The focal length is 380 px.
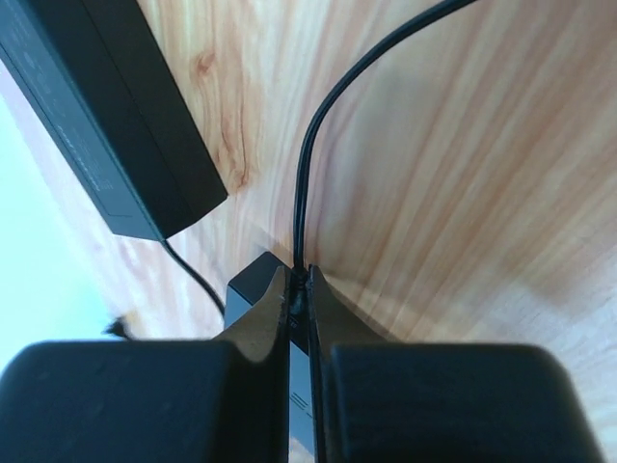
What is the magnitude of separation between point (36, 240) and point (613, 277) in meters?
0.516

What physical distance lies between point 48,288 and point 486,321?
54.1 centimetres

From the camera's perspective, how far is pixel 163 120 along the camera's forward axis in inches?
5.56

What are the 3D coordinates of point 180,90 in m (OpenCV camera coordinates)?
(-0.049, -0.055, 0.146)

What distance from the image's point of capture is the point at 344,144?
0.360 feet

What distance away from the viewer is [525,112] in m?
0.076

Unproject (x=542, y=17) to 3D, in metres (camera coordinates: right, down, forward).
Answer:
(0.043, -0.038, 0.066)

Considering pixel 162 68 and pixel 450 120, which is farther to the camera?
pixel 162 68

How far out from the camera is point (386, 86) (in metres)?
0.092

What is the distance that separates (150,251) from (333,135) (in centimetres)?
21.3

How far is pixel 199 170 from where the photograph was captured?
153mm

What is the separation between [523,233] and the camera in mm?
90

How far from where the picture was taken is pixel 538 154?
0.257ft

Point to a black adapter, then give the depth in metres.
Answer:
(105, 126), 0.128 metres

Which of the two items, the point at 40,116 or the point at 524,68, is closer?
the point at 524,68

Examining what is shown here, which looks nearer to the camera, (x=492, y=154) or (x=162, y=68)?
(x=492, y=154)

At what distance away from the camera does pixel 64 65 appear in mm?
120

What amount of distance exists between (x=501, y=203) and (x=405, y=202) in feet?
0.085
